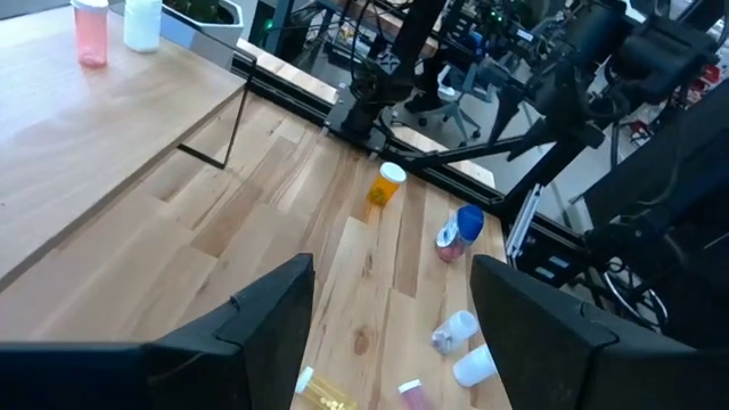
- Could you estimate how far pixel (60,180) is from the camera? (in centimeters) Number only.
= 26.3
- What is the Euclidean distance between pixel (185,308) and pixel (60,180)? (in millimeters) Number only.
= 178
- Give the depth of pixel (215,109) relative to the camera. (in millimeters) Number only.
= 399
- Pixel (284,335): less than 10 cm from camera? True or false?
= True.
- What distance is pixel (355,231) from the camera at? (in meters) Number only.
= 0.577
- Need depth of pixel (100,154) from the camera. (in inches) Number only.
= 11.5
